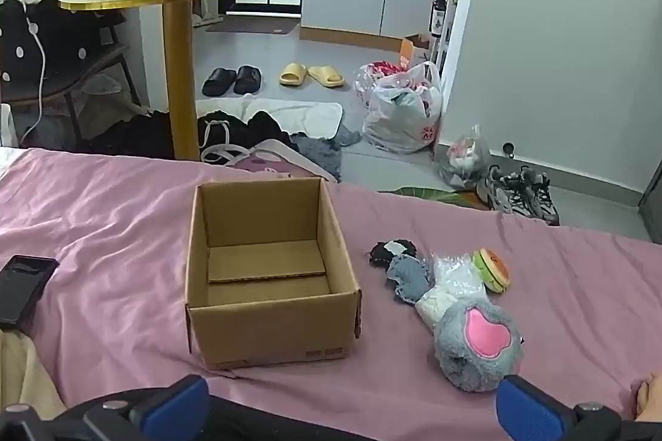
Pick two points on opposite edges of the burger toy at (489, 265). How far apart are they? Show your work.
True size ~ 6.0 cm
Endpoints: (480, 248), (503, 292)
Size in the image = sqrt((503 - 480)**2 + (292 - 248)**2) = 50 px
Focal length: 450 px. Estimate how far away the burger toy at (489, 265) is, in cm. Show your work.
Distance = focal length * true size / size in the image = 450 * 6.0 / 50 = 54.0 cm
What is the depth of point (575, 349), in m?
0.478
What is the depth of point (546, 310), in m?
0.521
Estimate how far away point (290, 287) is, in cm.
50.7
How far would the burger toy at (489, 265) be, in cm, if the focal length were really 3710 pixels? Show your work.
Distance = focal length * true size / size in the image = 3710 * 6.0 / 50 = 445.2 cm
